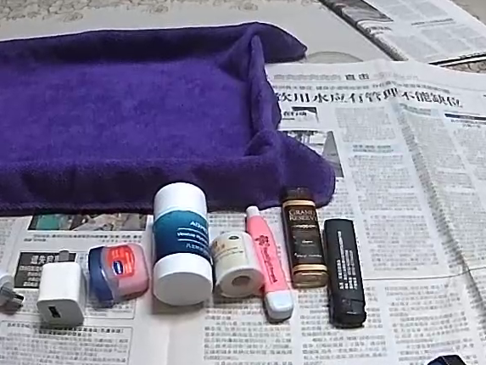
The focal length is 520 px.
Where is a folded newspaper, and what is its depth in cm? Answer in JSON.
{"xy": [406, 13], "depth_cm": 60.7}
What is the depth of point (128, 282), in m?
0.318
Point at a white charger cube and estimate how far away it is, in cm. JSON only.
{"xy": [58, 295], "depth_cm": 29.8}
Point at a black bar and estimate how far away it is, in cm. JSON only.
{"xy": [344, 272], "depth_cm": 31.9}
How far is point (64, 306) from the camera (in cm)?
30.1
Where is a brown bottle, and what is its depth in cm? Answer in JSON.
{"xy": [302, 241], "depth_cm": 33.9}
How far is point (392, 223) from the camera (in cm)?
36.0
